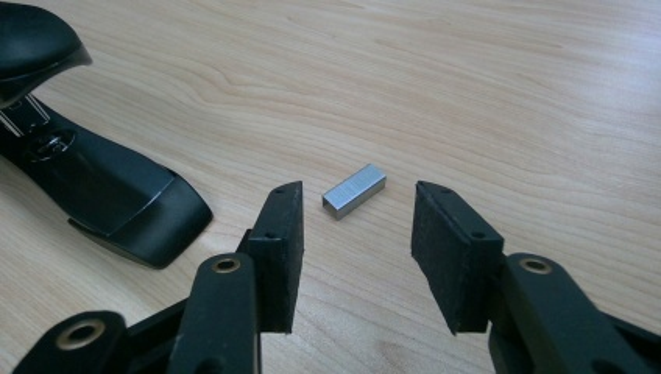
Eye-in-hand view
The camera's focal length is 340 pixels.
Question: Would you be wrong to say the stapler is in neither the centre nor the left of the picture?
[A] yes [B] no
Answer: A

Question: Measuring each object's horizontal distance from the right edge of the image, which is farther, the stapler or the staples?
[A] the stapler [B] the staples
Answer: A

